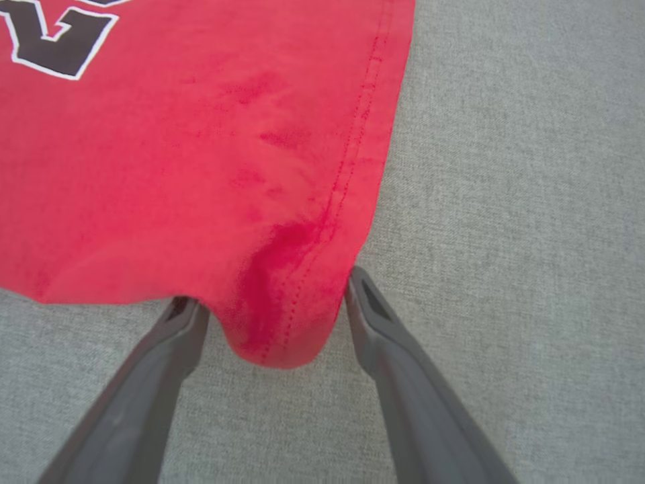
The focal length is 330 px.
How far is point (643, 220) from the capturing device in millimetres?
159

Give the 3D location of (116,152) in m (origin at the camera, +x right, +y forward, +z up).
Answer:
(-0.084, 0.126, 0.036)

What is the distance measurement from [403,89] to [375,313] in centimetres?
11.7

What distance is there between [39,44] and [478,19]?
228mm

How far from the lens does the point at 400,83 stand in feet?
0.511

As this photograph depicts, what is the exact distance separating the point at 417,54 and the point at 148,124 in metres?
0.135

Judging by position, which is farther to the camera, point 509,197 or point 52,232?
point 509,197

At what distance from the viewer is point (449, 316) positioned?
13.3cm

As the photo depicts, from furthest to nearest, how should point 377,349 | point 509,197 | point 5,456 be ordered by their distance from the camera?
point 509,197 → point 5,456 → point 377,349

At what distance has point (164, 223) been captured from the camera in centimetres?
12.0

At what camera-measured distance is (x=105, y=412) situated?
5.7 cm

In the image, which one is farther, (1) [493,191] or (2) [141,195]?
(1) [493,191]

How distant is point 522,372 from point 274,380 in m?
0.095

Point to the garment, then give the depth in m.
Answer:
(269,323), 0.113 m

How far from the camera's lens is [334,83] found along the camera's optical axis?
0.492ft

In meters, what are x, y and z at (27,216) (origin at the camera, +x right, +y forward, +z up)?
(-0.114, 0.114, 0.010)

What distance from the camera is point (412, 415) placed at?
0.066 meters

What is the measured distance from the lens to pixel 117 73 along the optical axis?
0.446 ft
